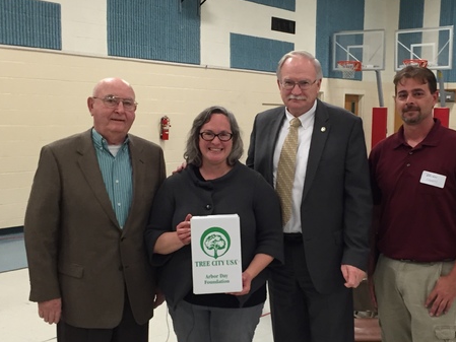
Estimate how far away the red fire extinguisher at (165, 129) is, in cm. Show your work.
Endpoints: (165, 115), (164, 141)
True size ≈ 39.5 cm
Apparent size = √((165 − 164)² + (141 − 115)²) = 26 px
Focal length ≈ 600 px
Depth = focal length × true size / apparent size = 600 × 39.5 / 26 = 911.5 cm
